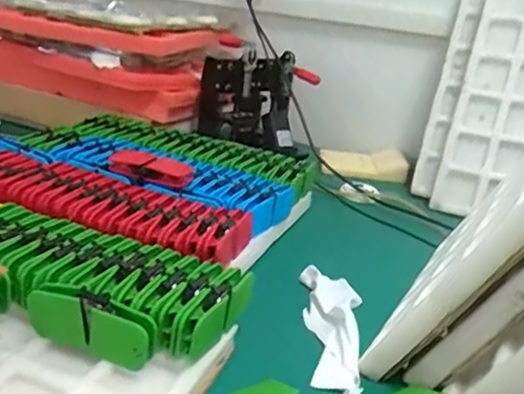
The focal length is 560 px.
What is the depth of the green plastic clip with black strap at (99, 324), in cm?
49.4
